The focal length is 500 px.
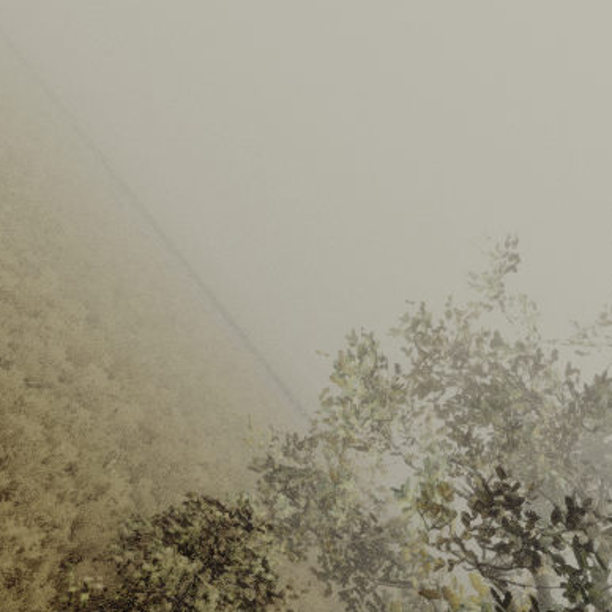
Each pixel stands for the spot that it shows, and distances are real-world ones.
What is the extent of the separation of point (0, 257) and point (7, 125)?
36.6 feet

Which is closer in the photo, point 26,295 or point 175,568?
point 175,568

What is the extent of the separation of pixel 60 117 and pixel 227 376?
19.3 meters

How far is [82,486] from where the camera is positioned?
9013mm

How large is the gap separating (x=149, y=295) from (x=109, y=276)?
7.60ft

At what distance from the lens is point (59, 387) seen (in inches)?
427

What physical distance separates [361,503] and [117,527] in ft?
17.2

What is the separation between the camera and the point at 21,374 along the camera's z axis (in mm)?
9456

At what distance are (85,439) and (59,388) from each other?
142cm

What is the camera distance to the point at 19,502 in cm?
790

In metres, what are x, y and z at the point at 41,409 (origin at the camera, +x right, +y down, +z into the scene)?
(-4.52, 1.88, 9.49)

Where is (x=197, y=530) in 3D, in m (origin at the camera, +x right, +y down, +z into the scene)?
(-1.45, 3.14, 7.02)

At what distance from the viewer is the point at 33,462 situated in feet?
27.0

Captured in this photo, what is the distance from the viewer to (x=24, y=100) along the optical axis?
27.2 meters

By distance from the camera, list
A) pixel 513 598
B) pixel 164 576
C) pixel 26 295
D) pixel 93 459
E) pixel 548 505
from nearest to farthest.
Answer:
pixel 513 598 < pixel 164 576 < pixel 93 459 < pixel 26 295 < pixel 548 505

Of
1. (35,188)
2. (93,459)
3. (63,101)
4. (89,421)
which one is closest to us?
(93,459)

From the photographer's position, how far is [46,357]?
38.2ft

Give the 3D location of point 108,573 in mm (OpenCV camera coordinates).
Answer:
(-3056, 4256, 8152)

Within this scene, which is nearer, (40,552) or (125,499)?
(40,552)

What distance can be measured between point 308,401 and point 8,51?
29.4 m

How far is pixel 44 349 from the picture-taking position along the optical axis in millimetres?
11384

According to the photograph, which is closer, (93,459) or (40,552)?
(40,552)

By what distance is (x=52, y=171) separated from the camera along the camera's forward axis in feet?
73.8
